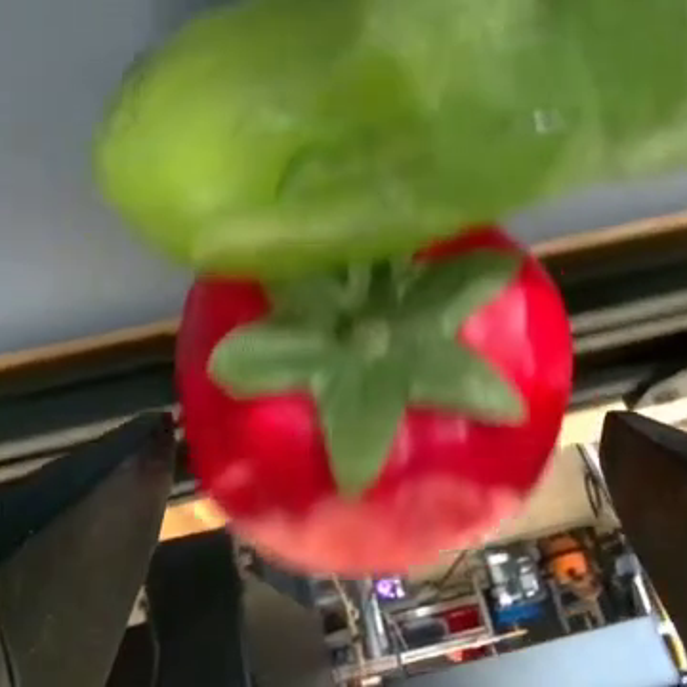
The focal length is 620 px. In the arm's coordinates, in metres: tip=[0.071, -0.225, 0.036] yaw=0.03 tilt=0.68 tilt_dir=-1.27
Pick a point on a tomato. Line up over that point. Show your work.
Tomato: pixel (376, 399)
Spot straight below the gripper: (406, 450)
Offset right in the image ≈ -0.005 m
Offset up in the image ≈ 0.010 m
Image right, in the arm's axes = (cos(yaw), sin(yaw)) = (cos(0.03), sin(0.03)) = (1.000, 0.030)
Image up, in the arm's axes = (-sin(yaw), cos(yaw)) = (-0.030, 1.000)
Move = offset right · image right + offset up · image up = -0.005 · (1.000, 0.030) + 0.010 · (-0.030, 1.000) = (-0.005, 0.010) m
Goal = tip + move = (0.071, -0.225) + (-0.005, 0.010) = (0.066, -0.215) m
Distance to move = √((-0.005)² + 0.010²) = 0.011 m
Already lined up (within 0.02 m)? 0.011 < 0.02, so yes
